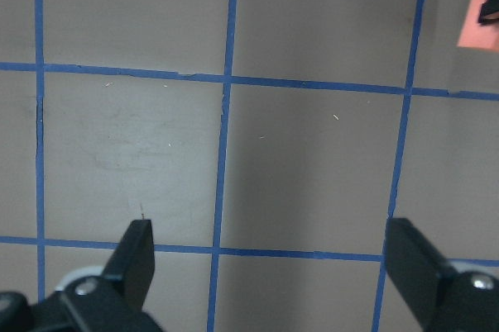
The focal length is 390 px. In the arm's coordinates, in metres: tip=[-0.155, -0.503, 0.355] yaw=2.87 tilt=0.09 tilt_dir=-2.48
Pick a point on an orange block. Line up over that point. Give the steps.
Orange block: pixel (479, 36)
Spot straight below the gripper: (241, 126)
Error right in the picture ≈ 0.221 m
Error up in the picture ≈ 0.098 m
Picture right, in the arm's axes = (cos(yaw), sin(yaw)) = (cos(2.87), sin(2.87)) = (-0.963, 0.268)
Picture up, in the arm's axes = (-sin(yaw), cos(yaw)) = (-0.268, -0.963)
Move = error right * picture right + error up * picture up = 0.221 * (-0.963, 0.268) + 0.098 * (-0.268, -0.963) = (-0.239, -0.035) m
Goal = tip + move = (-0.155, -0.503) + (-0.239, -0.035) = (-0.394, -0.538) m
Length of the move = sqrt((-0.239)^2 + (-0.035)^2) = 0.242 m
Lined up before moving (within 0.02 m)? 0.242 >= 0.02, so no
